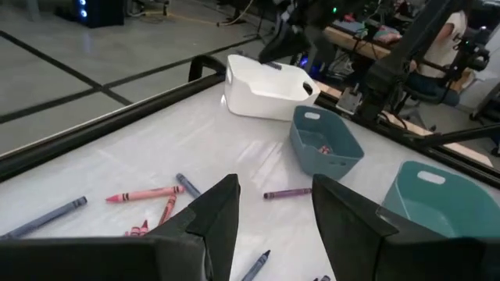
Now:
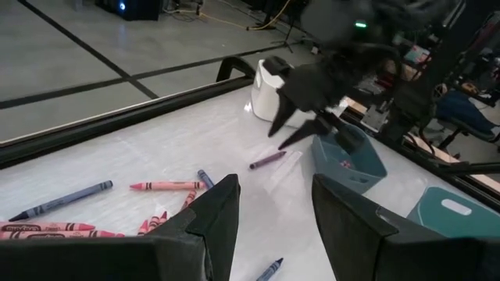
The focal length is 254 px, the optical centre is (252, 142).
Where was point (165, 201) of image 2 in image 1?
[144, 210]
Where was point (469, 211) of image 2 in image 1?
[444, 179]
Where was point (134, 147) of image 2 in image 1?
[107, 159]
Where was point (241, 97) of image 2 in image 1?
[215, 95]
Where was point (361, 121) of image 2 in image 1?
[336, 105]
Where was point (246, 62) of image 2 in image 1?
[215, 59]
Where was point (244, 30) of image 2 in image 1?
[215, 27]
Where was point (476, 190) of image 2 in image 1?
[449, 158]
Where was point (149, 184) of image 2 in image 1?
[126, 195]
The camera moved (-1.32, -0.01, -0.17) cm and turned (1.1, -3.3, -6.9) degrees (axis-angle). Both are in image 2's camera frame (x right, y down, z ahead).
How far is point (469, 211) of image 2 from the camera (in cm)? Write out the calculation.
Match in image 1: (444, 179)
Lens distortion: small
Corrected for the turn = (444, 179) rotated by (-1.1, 3.3, 6.9) degrees = (462, 211)
Parallax in x = 462 - 469 = -7 px, too small to triangulate
Estimated depth ≈ 41.4 cm
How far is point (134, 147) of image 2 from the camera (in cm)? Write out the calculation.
Match in image 1: (107, 159)
Lens distortion: small
Corrected for the turn = (107, 159) rotated by (-1.1, 3.3, 6.9) degrees = (124, 147)
Parallax in x = 124 - 134 = -10 px
Pixels from centre = 124 - 252 = -128 px
Depth = (focal length · move right - pixels from centre · move ahead) / parallax = (254 · (-1.32) - (-128) · (-0.17)) / (-10) = (-335.28 - 21.76) / (-10) = -357.04 / (-10) = 35.7 cm
